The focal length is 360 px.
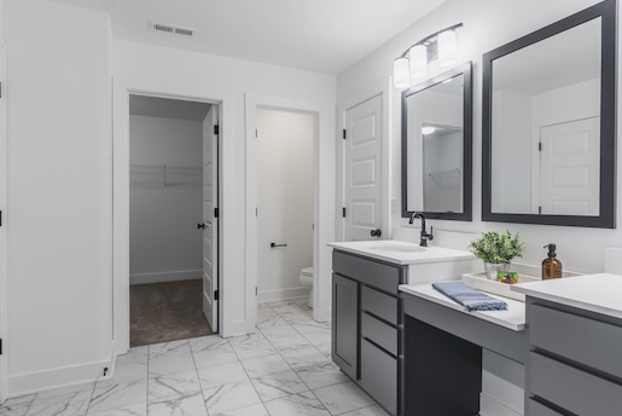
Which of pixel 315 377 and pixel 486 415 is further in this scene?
pixel 315 377

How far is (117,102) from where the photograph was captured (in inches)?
109

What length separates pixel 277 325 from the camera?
3422 mm

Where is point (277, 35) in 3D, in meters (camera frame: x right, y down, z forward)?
(-0.26, -1.32, 2.76)

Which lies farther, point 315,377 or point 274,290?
point 274,290

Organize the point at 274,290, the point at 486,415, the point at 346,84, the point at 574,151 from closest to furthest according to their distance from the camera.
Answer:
1. the point at 574,151
2. the point at 486,415
3. the point at 346,84
4. the point at 274,290

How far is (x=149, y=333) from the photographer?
324cm

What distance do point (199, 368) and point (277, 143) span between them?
2572 millimetres

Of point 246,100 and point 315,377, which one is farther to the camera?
point 246,100

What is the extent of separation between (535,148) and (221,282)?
253cm

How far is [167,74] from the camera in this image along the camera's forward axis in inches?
116

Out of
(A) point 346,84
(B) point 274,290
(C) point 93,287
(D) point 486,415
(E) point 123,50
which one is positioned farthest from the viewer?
(B) point 274,290

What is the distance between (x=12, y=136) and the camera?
7.14 ft

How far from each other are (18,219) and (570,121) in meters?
3.03

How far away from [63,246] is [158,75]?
149 cm

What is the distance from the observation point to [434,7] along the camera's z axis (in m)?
2.35

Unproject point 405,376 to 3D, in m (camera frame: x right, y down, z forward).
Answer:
(0.47, 0.84, 1.76)

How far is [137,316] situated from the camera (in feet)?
12.2

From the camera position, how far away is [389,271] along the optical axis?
1.86 meters

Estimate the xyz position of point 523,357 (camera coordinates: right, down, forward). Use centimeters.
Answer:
(73, 51, 122)

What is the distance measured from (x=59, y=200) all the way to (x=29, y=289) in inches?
22.6

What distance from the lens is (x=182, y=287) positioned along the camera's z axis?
4.95m

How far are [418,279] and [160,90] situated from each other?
2.47 meters
